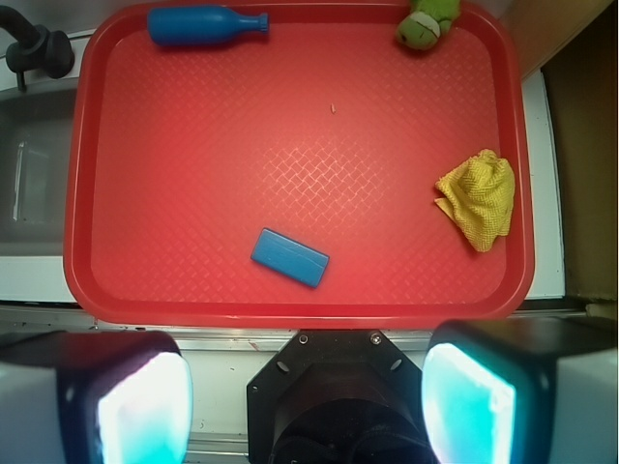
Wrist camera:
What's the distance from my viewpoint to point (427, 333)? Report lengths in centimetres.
30.1 cm.

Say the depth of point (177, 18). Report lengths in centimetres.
31.5 cm.

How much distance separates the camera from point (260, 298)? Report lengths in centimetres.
31.2 cm.

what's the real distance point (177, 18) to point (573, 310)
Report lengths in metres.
0.510 m.

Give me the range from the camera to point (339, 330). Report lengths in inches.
11.1 in.

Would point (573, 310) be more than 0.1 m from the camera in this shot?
Yes.

